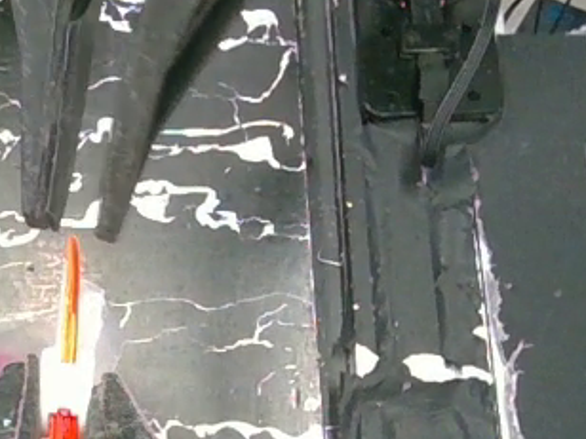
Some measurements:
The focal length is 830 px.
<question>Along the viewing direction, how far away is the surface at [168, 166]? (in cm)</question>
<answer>43.4 centimetres</answer>
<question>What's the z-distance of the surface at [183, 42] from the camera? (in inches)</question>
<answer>6.2 inches</answer>
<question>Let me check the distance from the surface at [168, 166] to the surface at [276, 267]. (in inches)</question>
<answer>3.1 inches</answer>
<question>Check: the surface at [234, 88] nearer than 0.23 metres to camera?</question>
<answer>Nope</answer>
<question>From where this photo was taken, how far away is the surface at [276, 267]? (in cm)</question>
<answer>41.9 centimetres</answer>
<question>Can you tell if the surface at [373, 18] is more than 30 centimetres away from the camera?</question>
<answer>Yep</answer>
